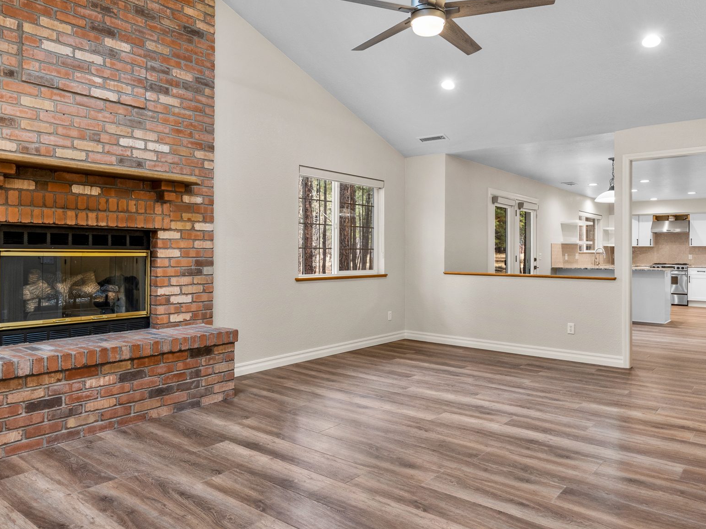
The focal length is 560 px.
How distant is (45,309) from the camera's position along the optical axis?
144 inches

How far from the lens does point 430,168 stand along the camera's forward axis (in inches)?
259

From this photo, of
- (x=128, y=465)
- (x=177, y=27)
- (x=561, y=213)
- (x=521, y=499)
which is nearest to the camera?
(x=521, y=499)

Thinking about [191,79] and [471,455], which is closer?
[471,455]

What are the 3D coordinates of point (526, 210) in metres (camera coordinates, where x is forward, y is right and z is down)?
(9.15, 2.89, -0.91)

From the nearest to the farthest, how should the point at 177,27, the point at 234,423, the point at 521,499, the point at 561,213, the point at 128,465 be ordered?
the point at 521,499 < the point at 128,465 < the point at 234,423 < the point at 177,27 < the point at 561,213

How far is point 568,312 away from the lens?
554cm

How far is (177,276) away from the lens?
167 inches

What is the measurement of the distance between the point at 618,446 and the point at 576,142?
3.79 m

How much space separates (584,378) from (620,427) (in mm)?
1380

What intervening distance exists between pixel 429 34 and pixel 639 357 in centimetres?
452

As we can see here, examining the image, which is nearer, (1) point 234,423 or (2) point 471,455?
(2) point 471,455

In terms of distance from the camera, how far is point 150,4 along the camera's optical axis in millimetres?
4048

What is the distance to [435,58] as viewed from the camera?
4637mm

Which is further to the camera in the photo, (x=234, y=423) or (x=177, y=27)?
(x=177, y=27)

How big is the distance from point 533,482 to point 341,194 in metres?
3.92

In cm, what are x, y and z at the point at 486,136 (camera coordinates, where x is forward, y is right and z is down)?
(586, 143, -137)

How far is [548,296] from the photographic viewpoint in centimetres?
568

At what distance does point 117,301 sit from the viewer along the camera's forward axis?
4046 millimetres

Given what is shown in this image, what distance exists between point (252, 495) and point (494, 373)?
297cm

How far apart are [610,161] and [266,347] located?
5.45 m

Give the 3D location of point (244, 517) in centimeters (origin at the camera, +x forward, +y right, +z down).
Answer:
(232, -44, 103)

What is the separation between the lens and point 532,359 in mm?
5586
